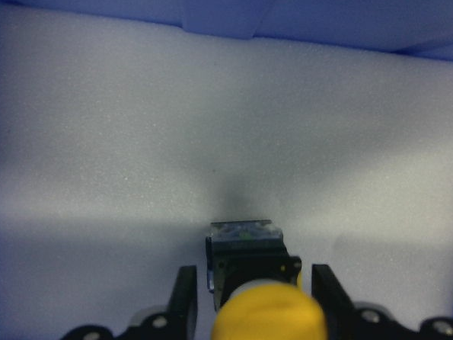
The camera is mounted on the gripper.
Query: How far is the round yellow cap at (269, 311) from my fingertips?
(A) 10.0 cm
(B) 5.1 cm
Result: (B)
